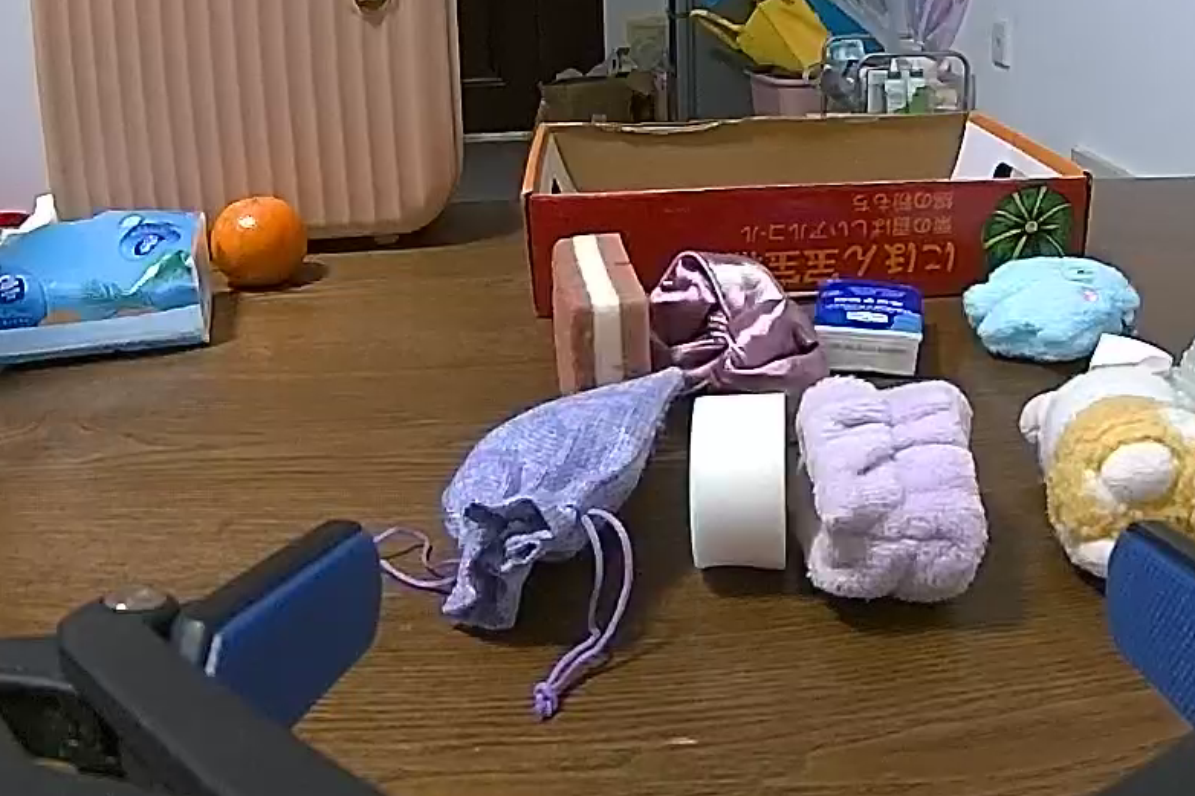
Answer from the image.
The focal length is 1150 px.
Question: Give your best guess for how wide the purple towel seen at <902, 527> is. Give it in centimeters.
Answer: about 5.1 centimetres

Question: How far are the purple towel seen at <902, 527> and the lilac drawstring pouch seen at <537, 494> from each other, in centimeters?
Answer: about 11.1 centimetres

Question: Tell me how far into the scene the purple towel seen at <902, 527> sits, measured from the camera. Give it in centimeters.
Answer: about 34.2 centimetres

